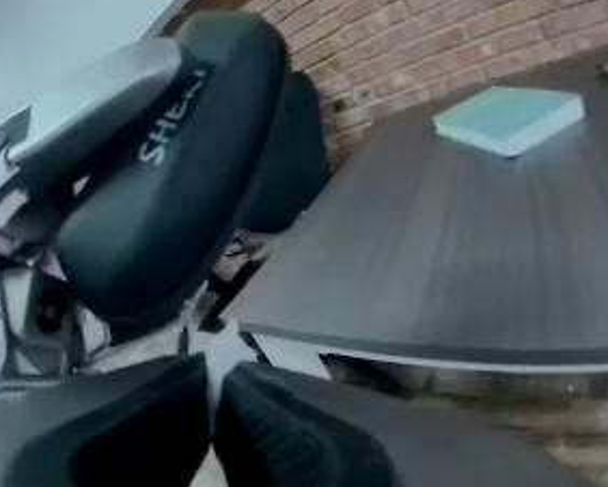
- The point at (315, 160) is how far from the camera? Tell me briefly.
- 97.8 centimetres, roughly.
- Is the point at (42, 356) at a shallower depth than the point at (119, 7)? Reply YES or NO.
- YES
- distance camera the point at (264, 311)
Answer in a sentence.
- That's 44.1 centimetres.
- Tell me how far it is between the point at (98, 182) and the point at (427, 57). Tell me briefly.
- About 95.0 centimetres apart.
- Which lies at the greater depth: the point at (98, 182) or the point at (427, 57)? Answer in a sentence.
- I think the point at (427, 57).
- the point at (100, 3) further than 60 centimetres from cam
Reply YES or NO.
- YES
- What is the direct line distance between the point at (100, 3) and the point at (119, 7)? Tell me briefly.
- About 13.3 centimetres apart.
